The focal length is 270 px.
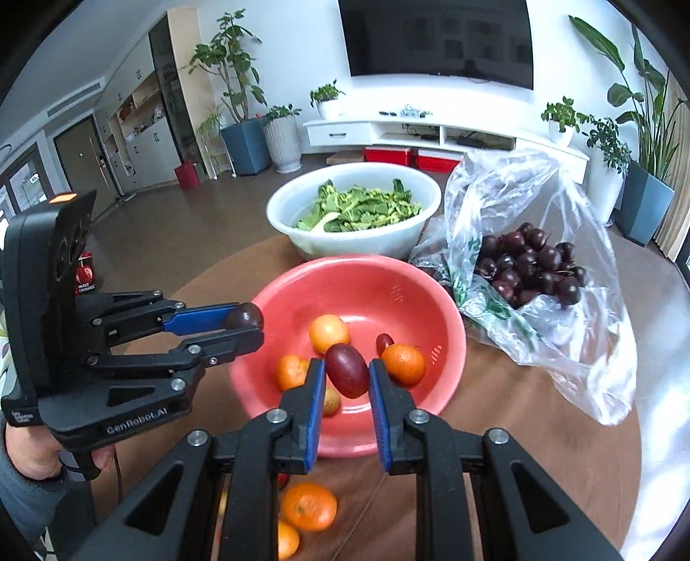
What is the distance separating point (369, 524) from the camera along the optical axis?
0.486ft

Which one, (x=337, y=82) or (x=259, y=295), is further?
(x=337, y=82)

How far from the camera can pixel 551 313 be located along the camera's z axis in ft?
0.68

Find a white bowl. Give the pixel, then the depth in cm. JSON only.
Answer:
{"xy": [367, 246], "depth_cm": 28.2}

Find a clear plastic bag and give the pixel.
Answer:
[569, 328]

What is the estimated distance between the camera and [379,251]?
0.29m

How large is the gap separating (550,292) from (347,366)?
245 mm

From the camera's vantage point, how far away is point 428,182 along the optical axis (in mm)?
340

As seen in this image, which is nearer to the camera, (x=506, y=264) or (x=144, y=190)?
(x=506, y=264)

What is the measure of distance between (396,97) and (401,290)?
6.614ft

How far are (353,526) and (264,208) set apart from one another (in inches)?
69.73

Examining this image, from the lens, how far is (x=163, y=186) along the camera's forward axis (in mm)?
2948

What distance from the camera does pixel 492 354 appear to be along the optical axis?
0.24m

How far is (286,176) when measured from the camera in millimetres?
2004

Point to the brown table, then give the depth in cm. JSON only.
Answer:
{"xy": [496, 414], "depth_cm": 19.3}

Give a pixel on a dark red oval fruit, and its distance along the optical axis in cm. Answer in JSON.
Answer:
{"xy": [347, 370], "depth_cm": 12.0}

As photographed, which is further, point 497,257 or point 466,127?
point 466,127

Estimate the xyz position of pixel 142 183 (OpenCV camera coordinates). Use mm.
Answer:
(-3299, -1888, 3039)

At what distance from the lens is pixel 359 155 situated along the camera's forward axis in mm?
1926

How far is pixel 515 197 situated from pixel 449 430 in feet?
0.86

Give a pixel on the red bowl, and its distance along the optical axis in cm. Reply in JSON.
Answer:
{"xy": [388, 276], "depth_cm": 26.5}

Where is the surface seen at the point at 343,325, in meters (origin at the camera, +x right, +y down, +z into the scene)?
(-0.003, 0.024, 0.249)
